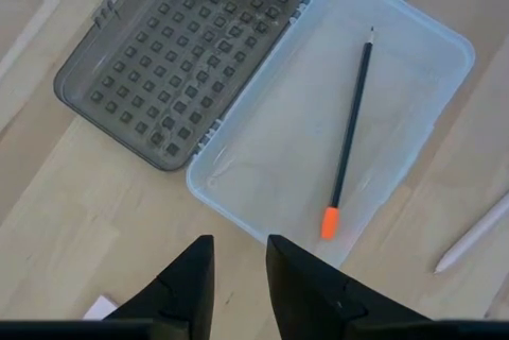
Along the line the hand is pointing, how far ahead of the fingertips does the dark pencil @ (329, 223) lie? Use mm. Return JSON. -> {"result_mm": 156}
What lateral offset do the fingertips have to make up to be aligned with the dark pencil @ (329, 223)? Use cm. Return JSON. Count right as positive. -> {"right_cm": 8.8}
